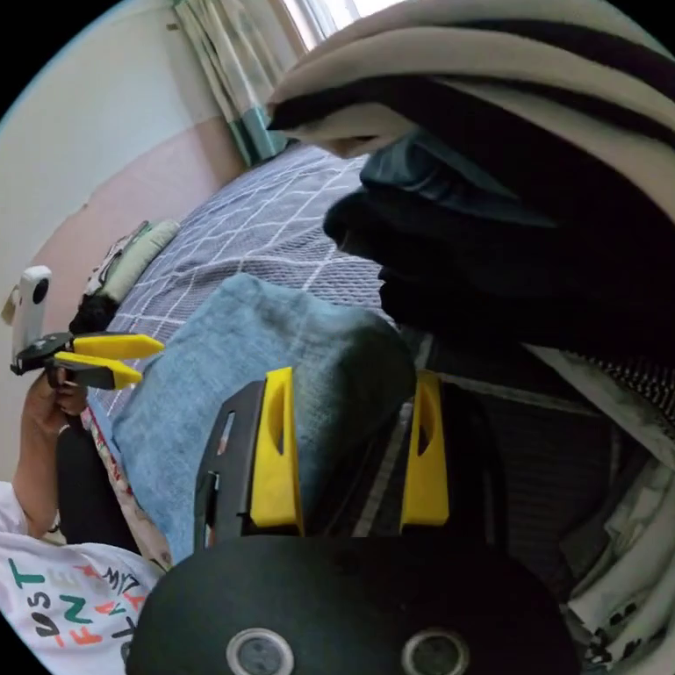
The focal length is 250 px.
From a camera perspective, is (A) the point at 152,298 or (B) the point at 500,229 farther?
(A) the point at 152,298

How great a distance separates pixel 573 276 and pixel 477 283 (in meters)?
0.041

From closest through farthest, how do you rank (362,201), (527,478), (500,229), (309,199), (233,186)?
(500,229) → (362,201) → (527,478) → (309,199) → (233,186)

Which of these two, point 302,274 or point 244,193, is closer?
point 302,274

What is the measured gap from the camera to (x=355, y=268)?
309 millimetres

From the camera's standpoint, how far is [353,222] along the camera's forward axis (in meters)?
0.097

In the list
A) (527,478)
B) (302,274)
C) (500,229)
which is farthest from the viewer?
(302,274)

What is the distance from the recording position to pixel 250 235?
529mm

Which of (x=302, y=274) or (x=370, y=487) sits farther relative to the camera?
(x=302, y=274)

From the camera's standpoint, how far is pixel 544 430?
123 millimetres

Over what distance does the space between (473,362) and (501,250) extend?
0.417 ft

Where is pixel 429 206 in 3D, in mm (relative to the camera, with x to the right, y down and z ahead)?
(29, -44, 72)

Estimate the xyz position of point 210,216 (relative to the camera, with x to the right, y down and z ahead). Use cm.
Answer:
(-52.0, -49.9, 88.4)

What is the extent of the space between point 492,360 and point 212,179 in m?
1.886

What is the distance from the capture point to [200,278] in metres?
0.481

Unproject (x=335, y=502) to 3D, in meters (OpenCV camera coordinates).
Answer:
(-0.004, 0.120, 0.155)

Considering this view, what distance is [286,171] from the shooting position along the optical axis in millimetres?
863

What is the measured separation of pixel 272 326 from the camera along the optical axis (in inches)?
8.20

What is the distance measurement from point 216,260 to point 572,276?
1.981 ft

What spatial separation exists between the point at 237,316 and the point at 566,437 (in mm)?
308

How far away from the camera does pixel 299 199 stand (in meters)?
0.567

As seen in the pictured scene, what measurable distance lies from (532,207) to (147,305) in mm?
757

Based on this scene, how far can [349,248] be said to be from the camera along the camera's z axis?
4.31 inches
